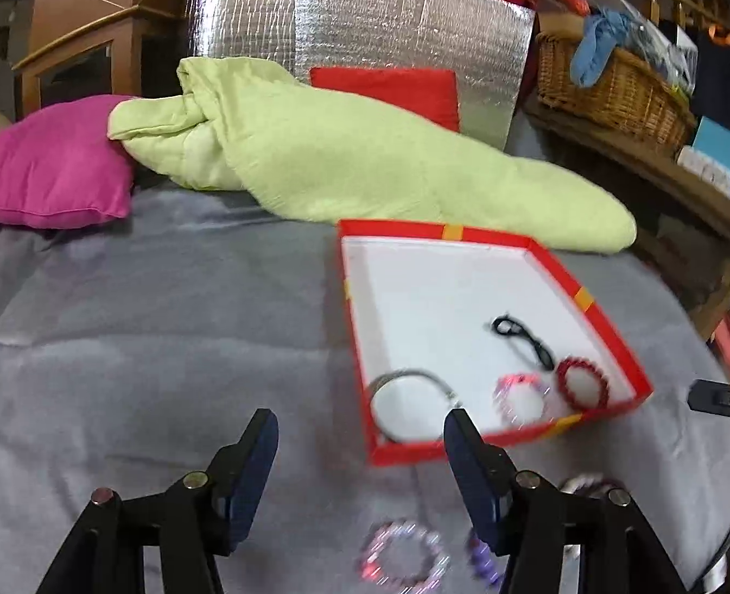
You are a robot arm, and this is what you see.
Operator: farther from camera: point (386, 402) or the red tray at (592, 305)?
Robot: The red tray at (592, 305) lies farther out.
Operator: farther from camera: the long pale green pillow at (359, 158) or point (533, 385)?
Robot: The long pale green pillow at (359, 158) lies farther out.
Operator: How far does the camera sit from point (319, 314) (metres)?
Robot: It's roughly 0.293 metres from the lens.
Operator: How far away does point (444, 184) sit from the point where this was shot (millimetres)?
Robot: About 423 millimetres.
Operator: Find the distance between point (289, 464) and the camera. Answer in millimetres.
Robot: Roughly 180 millimetres.
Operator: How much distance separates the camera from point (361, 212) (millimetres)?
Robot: Point (361, 212) sits about 424 millimetres away.
